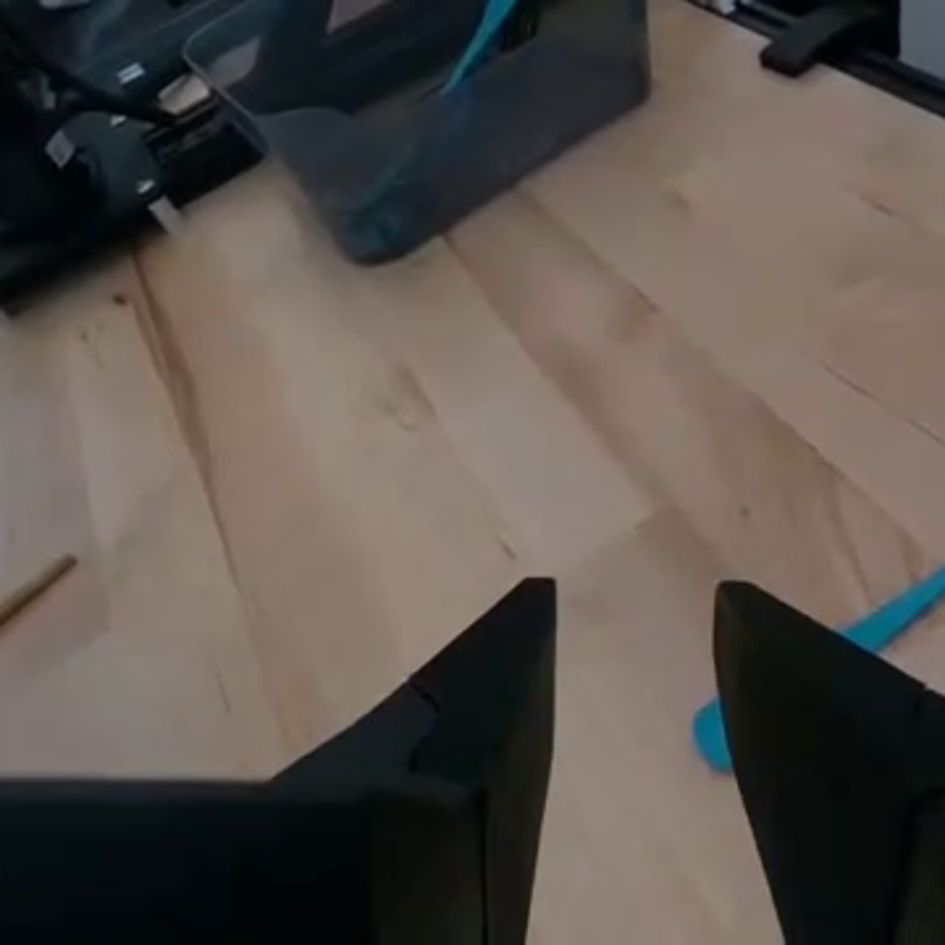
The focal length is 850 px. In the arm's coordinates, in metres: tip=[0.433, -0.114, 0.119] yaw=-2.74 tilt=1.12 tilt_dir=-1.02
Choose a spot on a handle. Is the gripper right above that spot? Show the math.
Handle: pixel (896, 615)
Spot straight below the gripper: (772, 907)
Offset right in the image ≈ 0.045 m
Offset up in the image ≈ 0.067 m
Image right, in the arm's axes = (cos(yaw), sin(yaw)) = (cos(-2.74), sin(-2.74)) = (-0.920, -0.391)
Image up, in the arm's axes = (-sin(yaw), cos(yaw)) = (0.391, -0.920)
Move = offset right × image right + offset up × image up = 0.045 × (-0.920, -0.391) + 0.067 × (0.391, -0.920) = (-0.015, -0.079) m
New position = tip + move = (0.433, -0.114) + (-0.015, -0.079) = (0.418, -0.193) m
Length of the move = √((-0.015)² + (-0.079)²) = 0.080 m
Lined up (within 0.02 m)? 0.080 ≥ 0.02, so no
